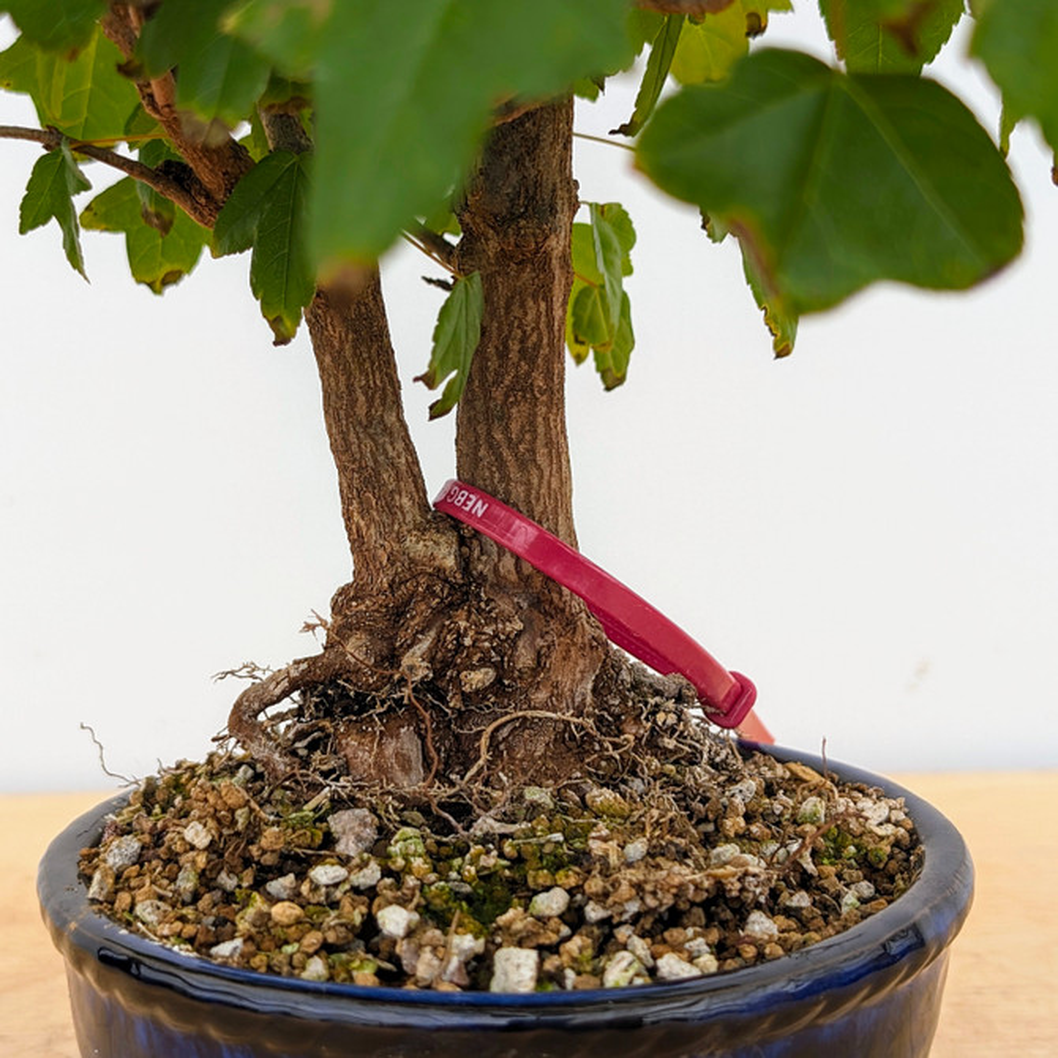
* **closest to lens, the glazed pot rim at pixel x=682, y=998 or the green leaf at pixel x=837, y=177:** the green leaf
* **the green leaf at pixel x=837, y=177 or the glazed pot rim at pixel x=682, y=998 larger:** the glazed pot rim
